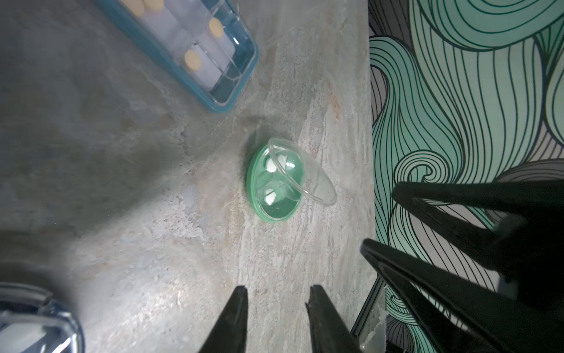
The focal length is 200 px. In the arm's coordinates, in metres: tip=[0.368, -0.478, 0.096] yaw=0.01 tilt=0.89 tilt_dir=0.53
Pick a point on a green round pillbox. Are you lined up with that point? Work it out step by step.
Green round pillbox: pixel (276, 186)
Where the gripper would land if it went straight down: (198, 243)
Gap right in the image ≈ 0.068 m
Gap up in the image ≈ 0.037 m
Image right, in the arm's axes = (cos(yaw), sin(yaw)) = (cos(0.01), sin(0.01)) = (1.000, 0.010)
Image up, in the arm's axes = (-sin(yaw), cos(yaw)) = (-0.010, 1.000)
Move = gap right × image right + gap up × image up = 0.068 × (1.000, 0.010) + 0.037 × (-0.010, 1.000) = (0.068, 0.038) m
Goal = tip + move = (0.368, -0.478) + (0.068, 0.038) = (0.436, -0.440) m
Length of the move = √(0.068² + 0.038²) = 0.078 m
Lined up (within 0.02 m)? 0.078 ≥ 0.02, so no
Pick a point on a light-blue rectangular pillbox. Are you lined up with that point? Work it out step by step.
Light-blue rectangular pillbox: pixel (195, 52)
Where the gripper would land if it went straight down: (198, 243)
Gap right in the image ≈ -0.002 m
Gap up in the image ≈ 0.129 m
Image right, in the arm's axes = (cos(yaw), sin(yaw)) = (cos(0.01), sin(0.01)) = (1.000, 0.010)
Image up, in the arm's axes = (-sin(yaw), cos(yaw)) = (-0.010, 1.000)
Move = gap right × image right + gap up × image up = -0.002 × (1.000, 0.010) + 0.129 × (-0.010, 1.000) = (-0.003, 0.129) m
Goal = tip + move = (0.368, -0.478) + (-0.003, 0.129) = (0.365, -0.349) m
Length of the move = √((-0.003)² + 0.129²) = 0.129 m
Lined up (within 0.02 m)? 0.129 ≥ 0.02, so no
